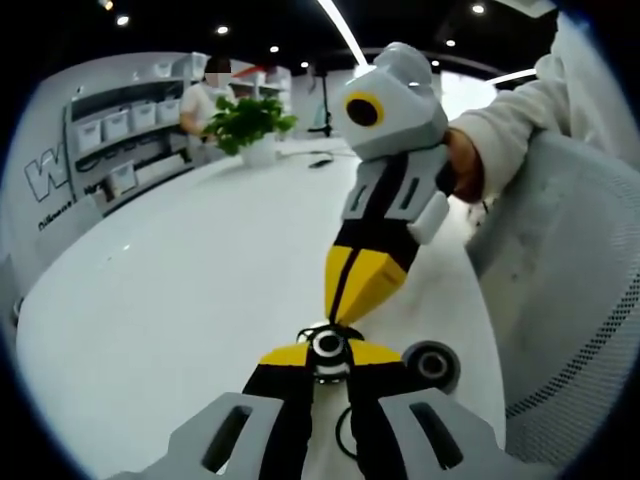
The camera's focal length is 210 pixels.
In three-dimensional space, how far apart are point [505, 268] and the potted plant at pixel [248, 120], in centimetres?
80.1 cm
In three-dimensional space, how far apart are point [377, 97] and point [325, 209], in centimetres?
24.4 cm
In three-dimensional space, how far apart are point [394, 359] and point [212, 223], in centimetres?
35.5 cm
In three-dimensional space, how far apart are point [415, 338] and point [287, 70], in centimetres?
484.3 cm
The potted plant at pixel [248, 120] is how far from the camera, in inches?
24.5 in
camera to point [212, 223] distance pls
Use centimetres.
33.6 cm
